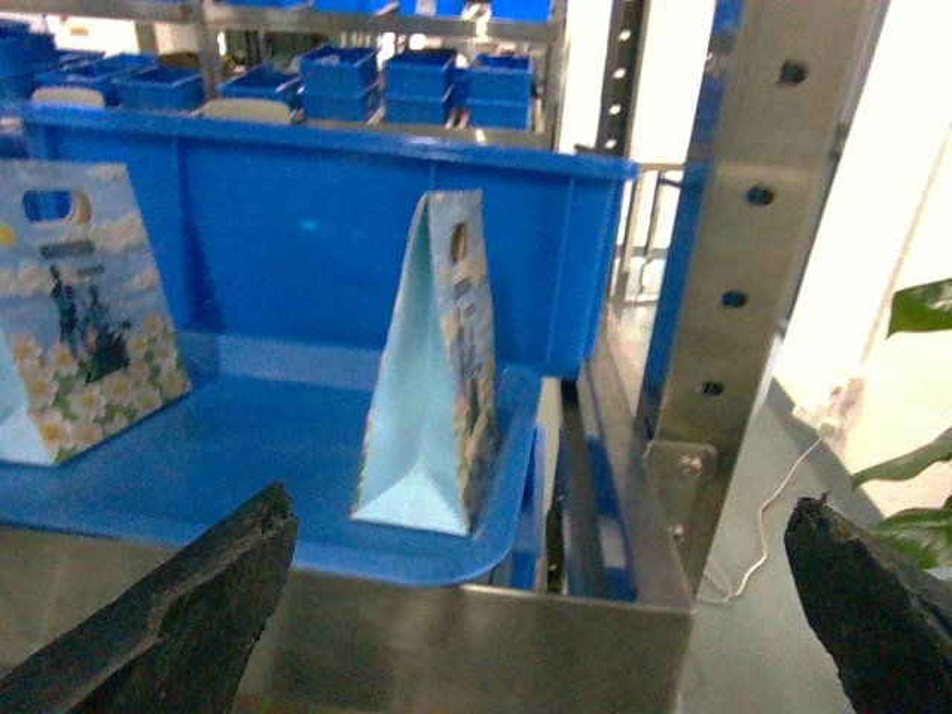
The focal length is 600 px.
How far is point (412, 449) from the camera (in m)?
0.276
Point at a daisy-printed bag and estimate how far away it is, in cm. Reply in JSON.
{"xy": [82, 313], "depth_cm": 33.4}
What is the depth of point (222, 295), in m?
0.467
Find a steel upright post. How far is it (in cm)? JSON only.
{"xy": [759, 253], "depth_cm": 27.9}
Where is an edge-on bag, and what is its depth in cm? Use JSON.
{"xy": [439, 374], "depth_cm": 27.1}
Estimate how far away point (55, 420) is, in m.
0.311
